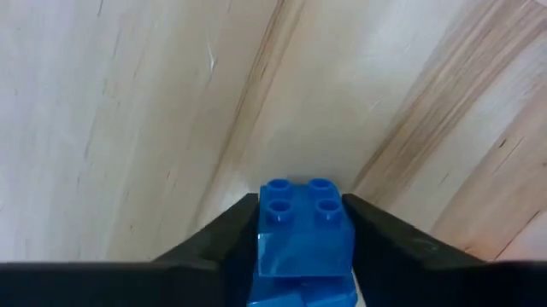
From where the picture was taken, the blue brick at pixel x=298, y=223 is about 9 cm away.
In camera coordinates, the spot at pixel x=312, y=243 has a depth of 9 cm.
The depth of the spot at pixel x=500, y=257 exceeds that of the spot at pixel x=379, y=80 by 3 cm.
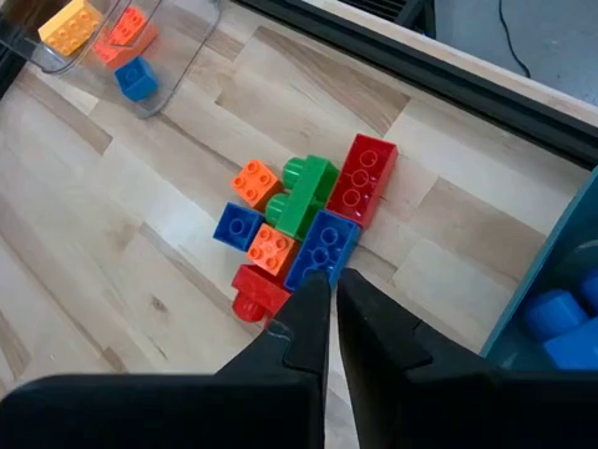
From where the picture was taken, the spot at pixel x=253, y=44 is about 39 cm away.
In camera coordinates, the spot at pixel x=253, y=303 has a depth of 31 cm.
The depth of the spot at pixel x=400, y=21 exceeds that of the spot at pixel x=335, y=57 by 34 cm.
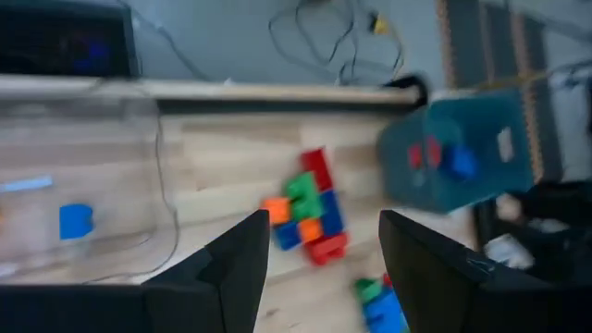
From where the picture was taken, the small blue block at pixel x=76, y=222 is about 29 cm away.
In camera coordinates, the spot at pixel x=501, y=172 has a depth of 58 cm.
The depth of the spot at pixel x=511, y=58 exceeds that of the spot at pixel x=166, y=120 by 204 cm.
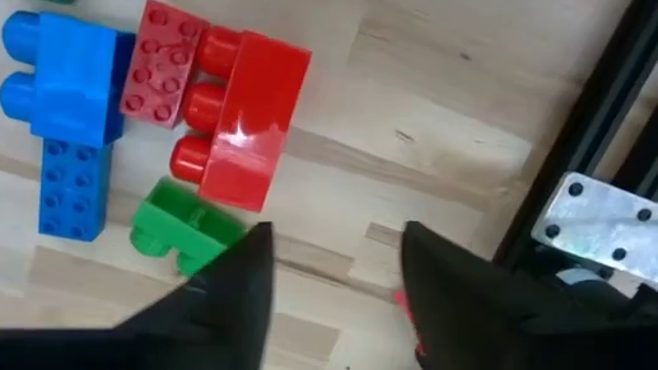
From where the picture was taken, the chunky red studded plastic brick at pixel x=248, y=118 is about 22 cm away.
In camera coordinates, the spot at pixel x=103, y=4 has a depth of 22 cm.
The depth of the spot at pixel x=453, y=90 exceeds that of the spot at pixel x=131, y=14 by 4 cm.
